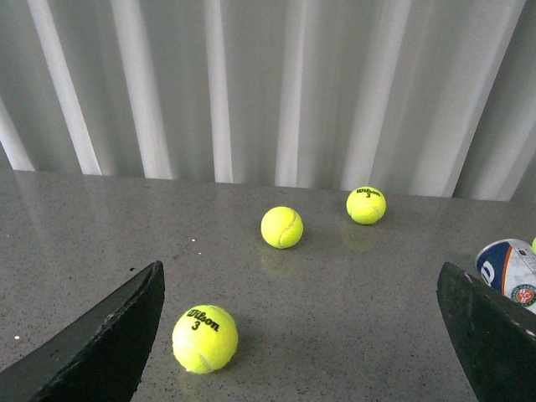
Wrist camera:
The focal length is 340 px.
Operator: For the fingers to point straight at the yellow ball at pixel (206,338), how much horizontal and vertical travel is needed, in cm? Number only. Count left and down as positive.
Robot: (6.8, 20.2)
Operator: How far forward along the tool axis does the yellow ball at pixel (206,338) sit relative to the gripper's fingertips, in cm? Number only.
Robot: 13.7
